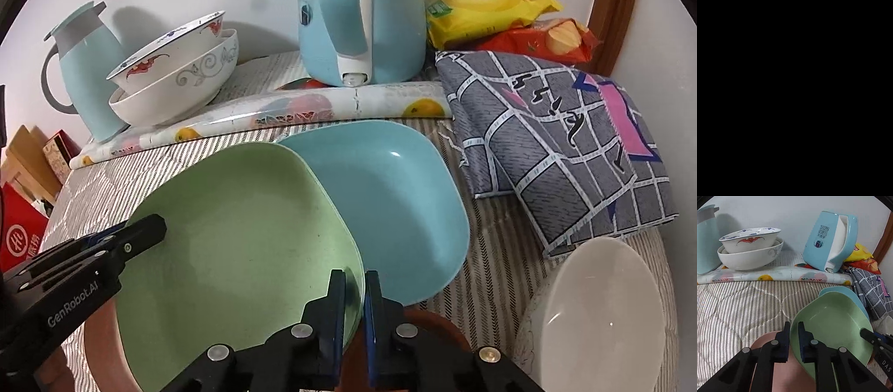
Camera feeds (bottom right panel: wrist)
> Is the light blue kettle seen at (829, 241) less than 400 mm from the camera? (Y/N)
Y
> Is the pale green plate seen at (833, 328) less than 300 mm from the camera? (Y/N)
Y
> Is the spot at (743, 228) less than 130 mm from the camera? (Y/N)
N
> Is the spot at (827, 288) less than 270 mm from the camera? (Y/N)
Y
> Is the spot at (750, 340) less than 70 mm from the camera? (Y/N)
N
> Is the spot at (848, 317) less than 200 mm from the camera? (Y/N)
Y
